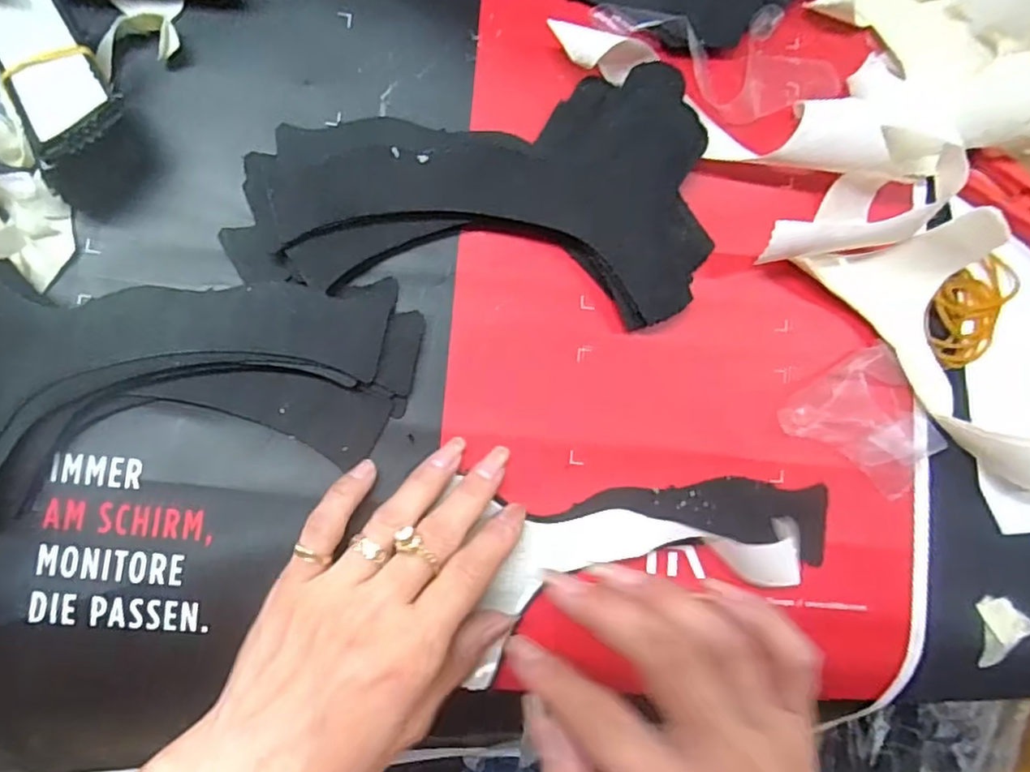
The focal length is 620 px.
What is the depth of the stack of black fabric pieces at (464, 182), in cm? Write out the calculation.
Endpoints: (221, 244), (698, 219)
Physical span ≈ 21.1 cm
Apparent span = √((698 − 221)² + (244 − 219)²) = 478 px
Distance = focal length × physical span ÷ apparent span = 620 × 21.1 ÷ 478 = 27.4 cm
